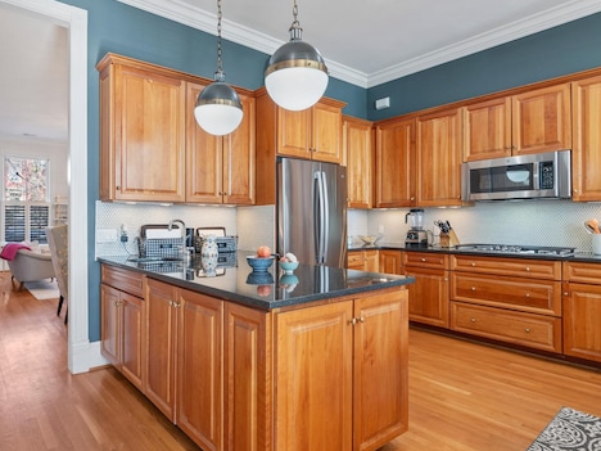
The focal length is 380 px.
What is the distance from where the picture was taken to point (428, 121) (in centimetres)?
459

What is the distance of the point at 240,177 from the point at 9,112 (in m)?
5.56

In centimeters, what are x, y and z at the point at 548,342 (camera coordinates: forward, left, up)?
(358, -210, -99)

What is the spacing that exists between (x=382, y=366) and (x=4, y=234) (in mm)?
9413

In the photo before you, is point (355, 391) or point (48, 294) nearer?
point (355, 391)

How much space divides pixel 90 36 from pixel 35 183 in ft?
24.2

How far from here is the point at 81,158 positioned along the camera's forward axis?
2.86 meters

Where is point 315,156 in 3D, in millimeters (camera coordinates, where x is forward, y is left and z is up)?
(3870, -133, 703)

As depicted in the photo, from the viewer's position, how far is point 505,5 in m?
3.76

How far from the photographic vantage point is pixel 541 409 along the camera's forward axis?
2.67m

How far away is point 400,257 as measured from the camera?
4.61m

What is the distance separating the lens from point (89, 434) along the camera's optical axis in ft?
6.68

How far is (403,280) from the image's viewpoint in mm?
1985

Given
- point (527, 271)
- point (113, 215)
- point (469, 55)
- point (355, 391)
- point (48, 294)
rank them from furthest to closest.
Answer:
point (48, 294)
point (469, 55)
point (527, 271)
point (113, 215)
point (355, 391)

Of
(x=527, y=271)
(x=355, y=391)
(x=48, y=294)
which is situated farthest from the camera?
(x=48, y=294)

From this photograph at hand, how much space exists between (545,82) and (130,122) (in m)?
3.70

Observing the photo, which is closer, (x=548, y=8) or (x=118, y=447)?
(x=118, y=447)

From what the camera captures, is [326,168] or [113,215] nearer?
[113,215]

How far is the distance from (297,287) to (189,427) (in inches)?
37.3

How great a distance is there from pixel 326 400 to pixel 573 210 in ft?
11.4

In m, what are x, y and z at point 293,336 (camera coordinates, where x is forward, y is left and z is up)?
(1.54, 0.04, -0.44)

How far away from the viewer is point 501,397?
2806 mm

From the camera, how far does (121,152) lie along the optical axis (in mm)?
2795
